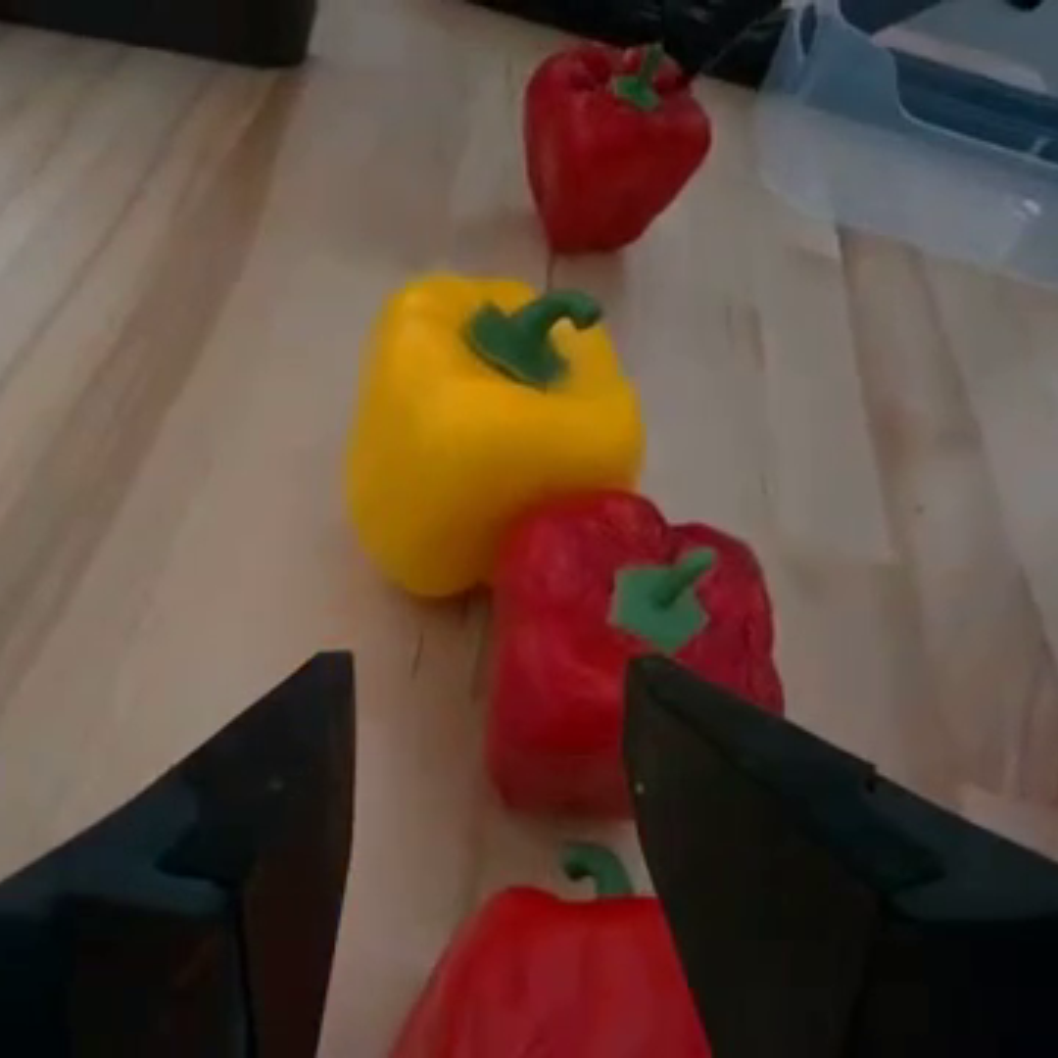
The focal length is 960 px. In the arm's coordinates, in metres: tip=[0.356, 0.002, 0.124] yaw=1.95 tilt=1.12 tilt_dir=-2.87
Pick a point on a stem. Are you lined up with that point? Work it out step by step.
Stem: pixel (592, 862)
Going straight down, the gripper lands at: (328, 1028)
Gap right in the picture ≈ 0.046 m
Gap up in the picture ≈ 0.023 m
Picture right, in the arm's axes = (cos(yaw), sin(yaw)) = (cos(1.95), sin(1.95)) = (-0.370, 0.929)
Picture up, in the arm's axes = (-sin(yaw), cos(yaw)) = (-0.929, -0.370)
Move = gap right × picture right + gap up × picture up = 0.046 × (-0.370, 0.929) + 0.023 × (-0.929, -0.370) = (-0.038, 0.034) m
Goal = tip + move = (0.356, 0.002) + (-0.038, 0.034) = (0.318, 0.036) m
Distance to move = √((-0.038)² + 0.034²) = 0.051 m
Lined up (within 0.02 m)? 0.051 ≥ 0.02, so no
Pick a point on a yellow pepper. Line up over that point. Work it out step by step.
Yellow pepper: pixel (501, 412)
Going straight down, the gripper lands at: (328, 1028)
Gap right in the picture ≈ 0.019 m
Gap up in the picture ≈ 0.109 m
Picture right, in the arm's axes = (cos(yaw), sin(yaw)) = (cos(1.95), sin(1.95)) = (-0.370, 0.929)
Picture up, in the arm's axes = (-sin(yaw), cos(yaw)) = (-0.929, -0.370)
Move = gap right × picture right + gap up × picture up = 0.019 × (-0.370, 0.929) + 0.109 × (-0.929, -0.370) = (-0.108, -0.023) m
Goal = tip + move = (0.356, 0.002) + (-0.108, -0.023) = (0.248, -0.021) m
Distance to move = √((-0.108)² + (-0.023)²) = 0.110 m
Already lined up (within 0.02 m)? 0.110 ≥ 0.02, so no
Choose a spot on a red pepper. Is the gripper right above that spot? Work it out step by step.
Red pepper: pixel (618, 130)
Going straight down, the gripper lands at: (328, 1028)
Gap right in the picture ≈ 0.074 m
Gap up in the picture ≈ 0.284 m
Picture right, in the arm's axes = (cos(yaw), sin(yaw)) = (cos(1.95), sin(1.95)) = (-0.370, 0.929)
Picture up, in the arm's axes = (-sin(yaw), cos(yaw)) = (-0.929, -0.370)
Move = gap right × picture right + gap up × picture up = 0.074 × (-0.370, 0.929) + 0.284 × (-0.929, -0.370) = (-0.291, -0.036) m
Goal = tip + move = (0.356, 0.002) + (-0.291, -0.036) = (0.065, -0.034) m
Distance to move = √((-0.291)² + (-0.036)²) = 0.293 m
Lined up (within 0.02 m)? 0.293 ≥ 0.02, so no
